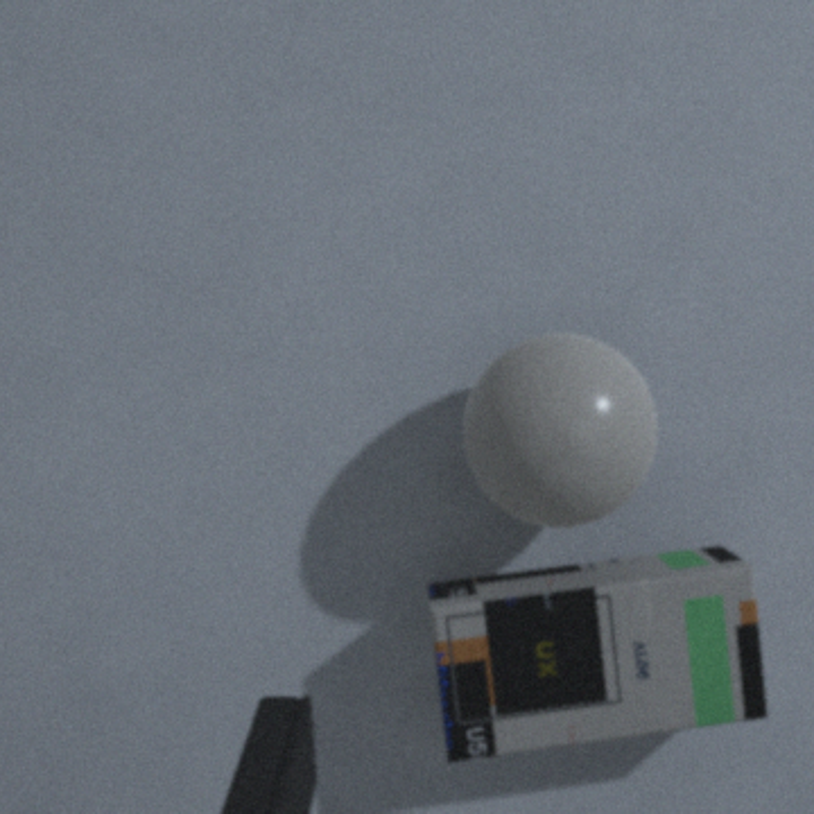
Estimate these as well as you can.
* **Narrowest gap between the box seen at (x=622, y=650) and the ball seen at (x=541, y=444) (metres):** 0.011
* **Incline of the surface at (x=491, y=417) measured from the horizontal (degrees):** 53
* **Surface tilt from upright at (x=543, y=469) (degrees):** 66
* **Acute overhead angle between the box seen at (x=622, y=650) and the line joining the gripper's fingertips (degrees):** 6
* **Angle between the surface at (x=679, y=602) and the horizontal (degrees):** 0
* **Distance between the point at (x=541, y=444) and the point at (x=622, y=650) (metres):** 0.045
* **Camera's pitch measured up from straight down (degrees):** 3
